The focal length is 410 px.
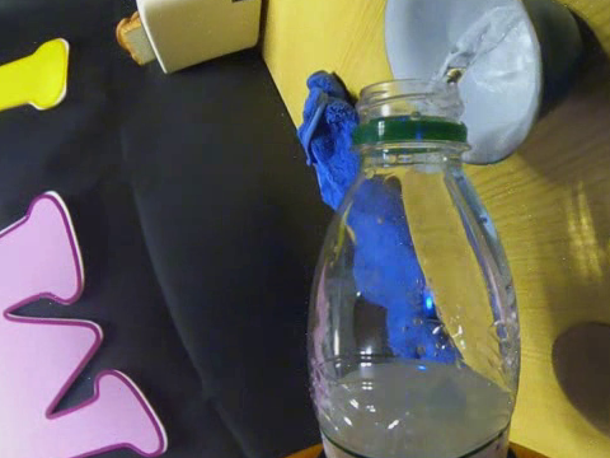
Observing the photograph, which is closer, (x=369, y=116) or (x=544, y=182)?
(x=369, y=116)

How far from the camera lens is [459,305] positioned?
85 mm

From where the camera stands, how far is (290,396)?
0.439 metres

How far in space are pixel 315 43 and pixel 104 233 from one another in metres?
0.330

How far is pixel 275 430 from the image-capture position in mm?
418

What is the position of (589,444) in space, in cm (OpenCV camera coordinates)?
(16.7, 15.3, 17.5)

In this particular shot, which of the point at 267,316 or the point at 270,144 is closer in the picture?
the point at 267,316

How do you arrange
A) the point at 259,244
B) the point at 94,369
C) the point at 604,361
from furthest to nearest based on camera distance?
1. the point at 259,244
2. the point at 94,369
3. the point at 604,361

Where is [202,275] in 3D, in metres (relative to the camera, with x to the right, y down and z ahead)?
(-0.121, 0.057, 0.465)

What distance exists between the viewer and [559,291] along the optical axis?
17.1 cm

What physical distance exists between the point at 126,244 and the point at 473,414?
45.0cm

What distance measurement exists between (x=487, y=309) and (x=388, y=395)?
33 millimetres

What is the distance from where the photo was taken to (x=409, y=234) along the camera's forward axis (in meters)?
0.089

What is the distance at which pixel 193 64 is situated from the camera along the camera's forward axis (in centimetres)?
55.4

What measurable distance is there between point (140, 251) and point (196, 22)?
325 mm

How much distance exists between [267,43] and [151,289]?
1.292 ft

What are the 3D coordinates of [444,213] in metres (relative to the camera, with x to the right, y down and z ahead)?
(0.031, -0.004, 0.090)

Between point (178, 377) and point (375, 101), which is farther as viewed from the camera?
point (178, 377)

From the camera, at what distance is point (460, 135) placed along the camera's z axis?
0.094 metres

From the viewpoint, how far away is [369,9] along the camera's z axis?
0.260 metres

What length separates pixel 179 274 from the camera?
18.05 inches

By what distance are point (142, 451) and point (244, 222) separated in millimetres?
329

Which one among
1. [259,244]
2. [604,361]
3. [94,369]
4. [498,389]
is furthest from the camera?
[259,244]
